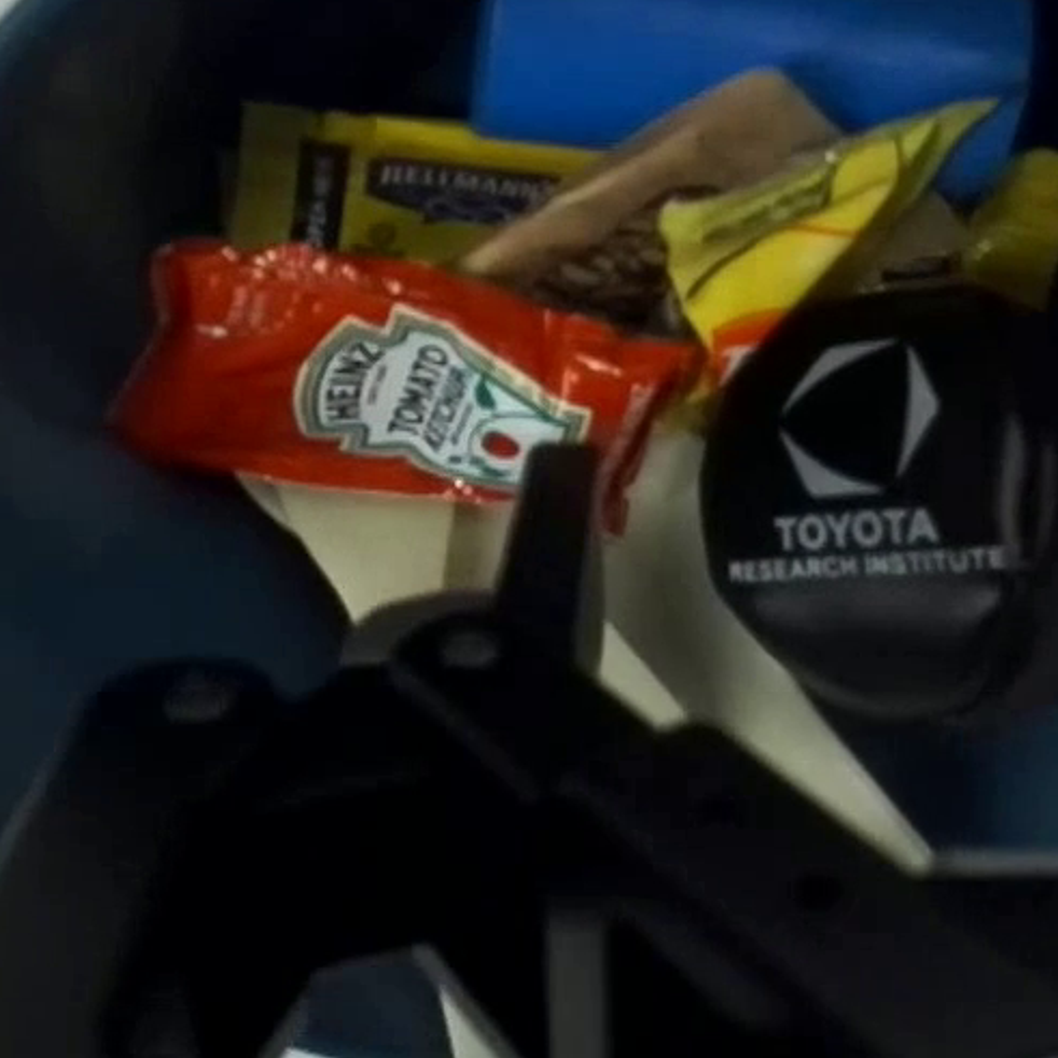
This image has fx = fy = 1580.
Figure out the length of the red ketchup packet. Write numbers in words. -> Fifty-five millimetres.
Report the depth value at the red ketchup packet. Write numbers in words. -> One hundred seventy-eight millimetres.
